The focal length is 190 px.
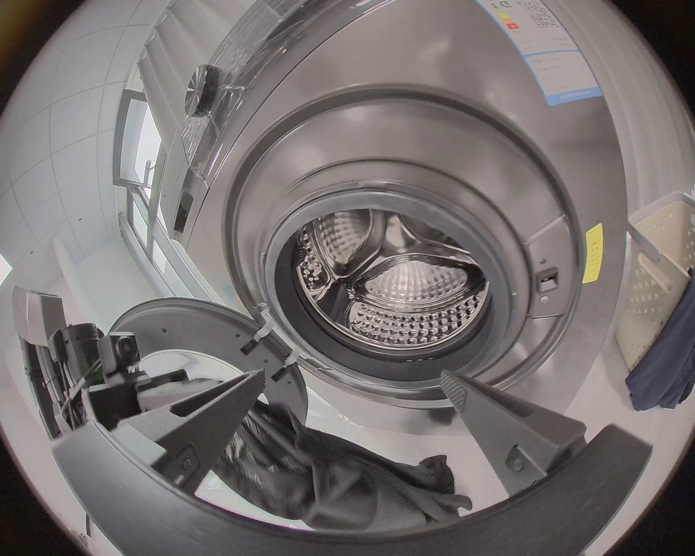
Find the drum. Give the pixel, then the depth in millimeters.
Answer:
[395, 286], 539 millimeters

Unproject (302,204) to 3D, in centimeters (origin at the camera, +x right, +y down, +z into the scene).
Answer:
(-4.2, -6.7, 16.5)

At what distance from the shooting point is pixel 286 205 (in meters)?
0.18

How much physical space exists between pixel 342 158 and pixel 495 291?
0.571ft

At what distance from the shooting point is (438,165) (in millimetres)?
114

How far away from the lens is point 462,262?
428 mm

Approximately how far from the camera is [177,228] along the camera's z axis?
266 mm

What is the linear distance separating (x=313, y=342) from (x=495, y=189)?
0.33 metres

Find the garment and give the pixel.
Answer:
(341, 480)

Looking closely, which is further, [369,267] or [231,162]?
[369,267]

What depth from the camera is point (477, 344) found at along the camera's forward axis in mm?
215

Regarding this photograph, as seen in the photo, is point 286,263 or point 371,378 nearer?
point 286,263

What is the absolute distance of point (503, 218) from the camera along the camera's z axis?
0.12 m

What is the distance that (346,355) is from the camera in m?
0.34

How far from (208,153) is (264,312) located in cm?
25.4

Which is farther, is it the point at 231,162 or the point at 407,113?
the point at 231,162

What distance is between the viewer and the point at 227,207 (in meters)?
0.20

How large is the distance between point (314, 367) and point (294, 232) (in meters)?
0.29

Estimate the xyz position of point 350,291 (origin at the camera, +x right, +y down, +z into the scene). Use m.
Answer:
(0.008, 0.044, 0.589)
